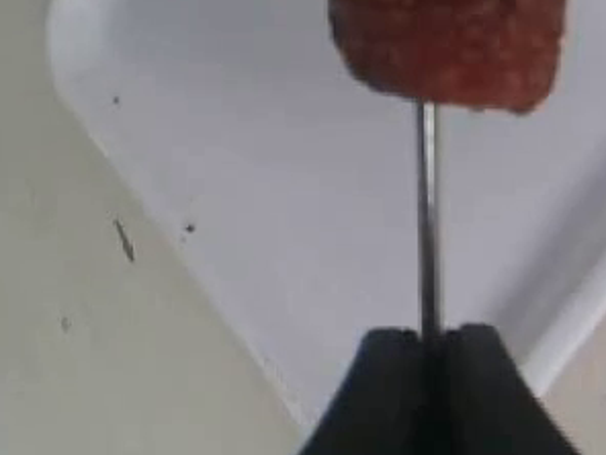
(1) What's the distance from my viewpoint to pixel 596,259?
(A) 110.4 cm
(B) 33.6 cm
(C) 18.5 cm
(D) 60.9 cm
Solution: C
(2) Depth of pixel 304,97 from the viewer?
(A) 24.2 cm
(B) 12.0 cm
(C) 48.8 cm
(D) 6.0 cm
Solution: A
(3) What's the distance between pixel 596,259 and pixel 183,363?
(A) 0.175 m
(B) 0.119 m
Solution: B
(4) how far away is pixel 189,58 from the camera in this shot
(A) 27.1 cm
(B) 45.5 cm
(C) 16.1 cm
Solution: A
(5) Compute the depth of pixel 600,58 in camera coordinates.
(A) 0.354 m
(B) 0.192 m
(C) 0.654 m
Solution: B
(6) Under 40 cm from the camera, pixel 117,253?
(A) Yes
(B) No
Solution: A
